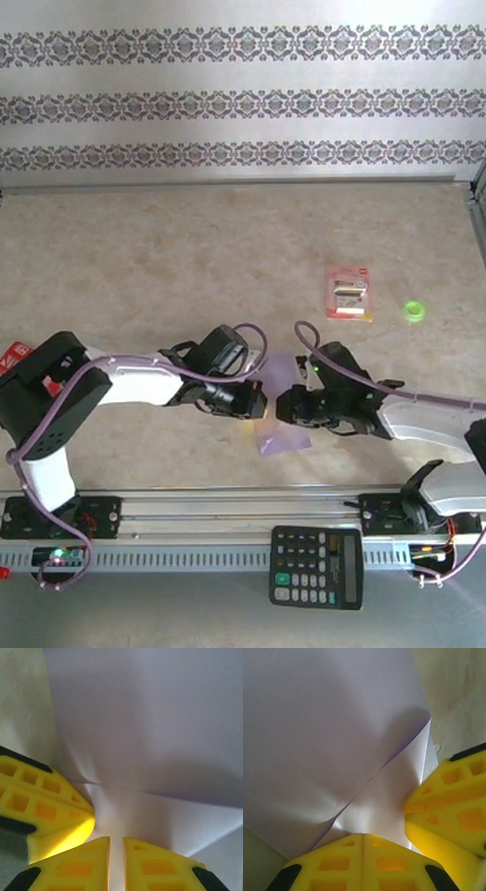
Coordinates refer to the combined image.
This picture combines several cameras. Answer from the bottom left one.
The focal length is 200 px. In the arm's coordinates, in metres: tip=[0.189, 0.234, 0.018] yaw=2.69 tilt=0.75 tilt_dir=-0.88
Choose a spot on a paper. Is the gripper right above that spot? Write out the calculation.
Paper: at (156, 714)
Going straight down, the gripper lands at: (129, 839)
Gap right in the picture ≈ 0.014 m
Gap up in the picture ≈ 0.060 m
Picture right, in the arm's axes = (cos(yaw), sin(yaw)) = (cos(2.69), sin(2.69)) = (-0.900, 0.436)
Picture up, in the arm's axes = (-sin(yaw), cos(yaw)) = (-0.436, -0.900)
Move = gap right · picture right + gap up · picture up = 0.014 · (-0.900, 0.436) + 0.060 · (-0.436, -0.900) = (-0.039, -0.048) m
Goal = tip + move = (0.189, 0.234) + (-0.039, -0.048) = (0.150, 0.186) m
Distance to move = √((-0.039)² + (-0.048)²) = 0.062 m
Lined up (within 0.02 m)? 0.062 ≥ 0.02, so no
